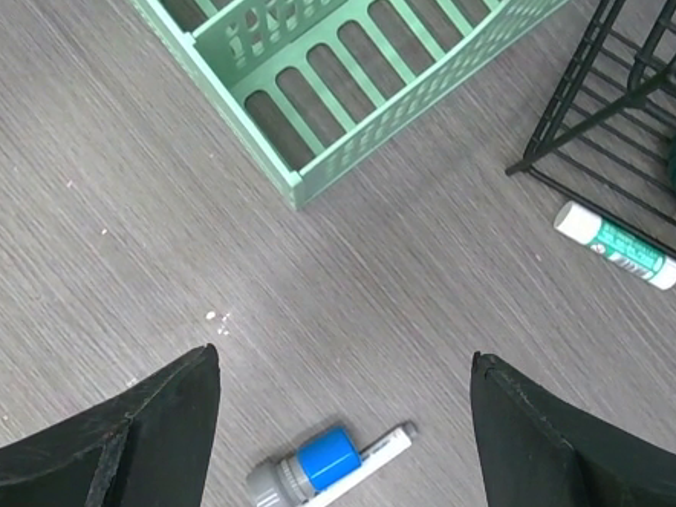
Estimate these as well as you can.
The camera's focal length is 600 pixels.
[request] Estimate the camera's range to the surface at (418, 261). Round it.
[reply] Close to 37cm.
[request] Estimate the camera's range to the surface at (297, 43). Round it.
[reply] Close to 37cm.
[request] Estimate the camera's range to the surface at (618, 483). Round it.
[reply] Close to 7cm.
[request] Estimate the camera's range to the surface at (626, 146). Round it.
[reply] Close to 37cm.
